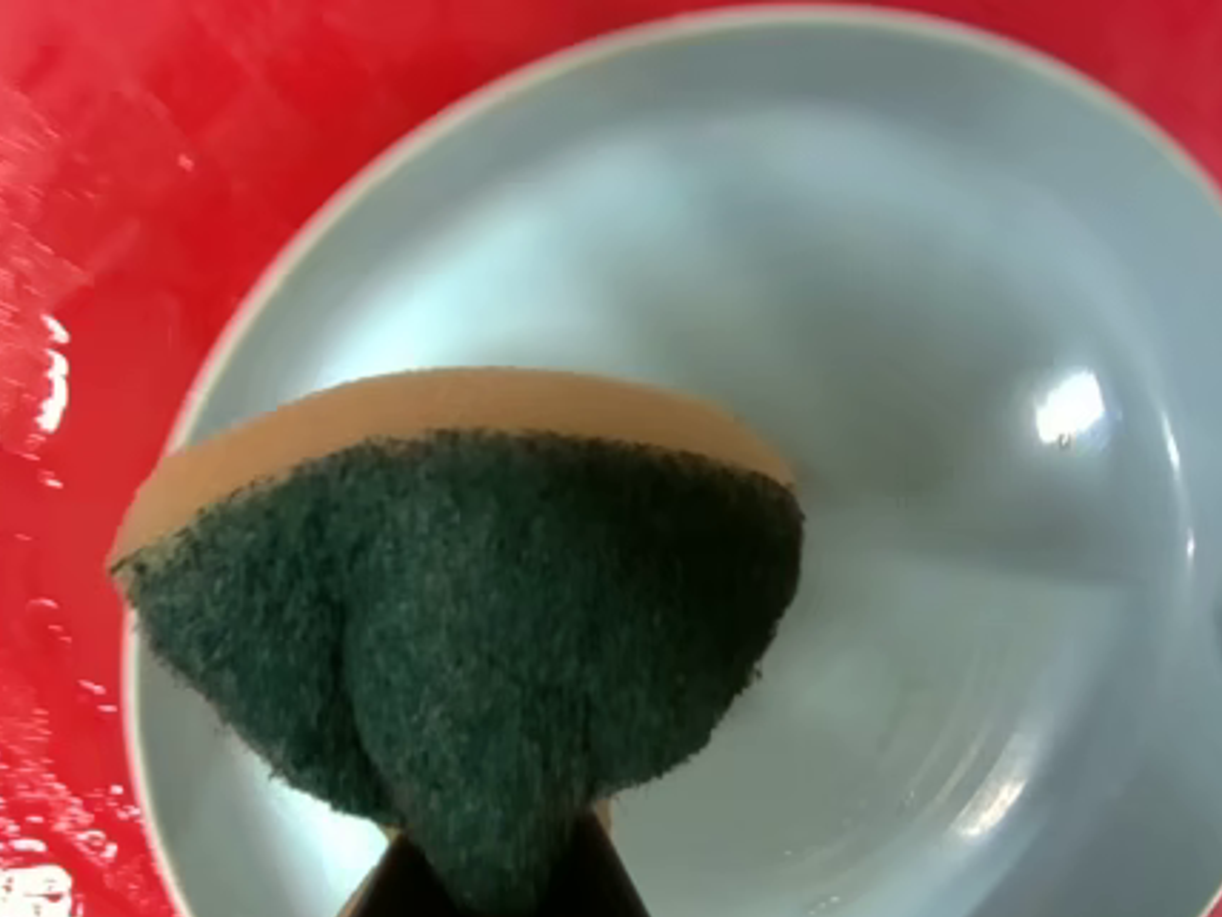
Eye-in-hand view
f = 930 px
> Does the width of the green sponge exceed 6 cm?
no
